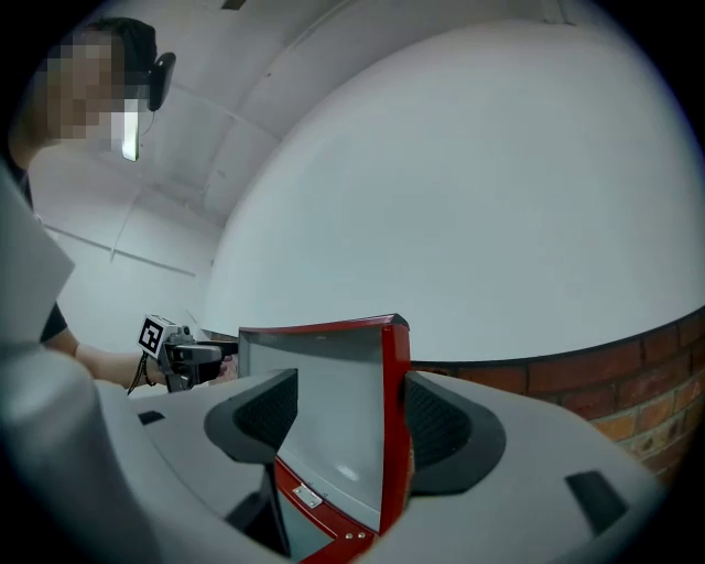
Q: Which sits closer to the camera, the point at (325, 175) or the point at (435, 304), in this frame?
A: point at (435, 304)
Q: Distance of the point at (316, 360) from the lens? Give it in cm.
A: 14.3
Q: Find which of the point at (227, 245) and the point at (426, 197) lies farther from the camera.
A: point at (227, 245)
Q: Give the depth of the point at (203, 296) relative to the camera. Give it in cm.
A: 186.2
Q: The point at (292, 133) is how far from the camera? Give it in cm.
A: 103.8
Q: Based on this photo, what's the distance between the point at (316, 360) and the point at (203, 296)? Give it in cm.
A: 267.2
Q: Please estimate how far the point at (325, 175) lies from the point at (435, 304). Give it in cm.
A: 43.1
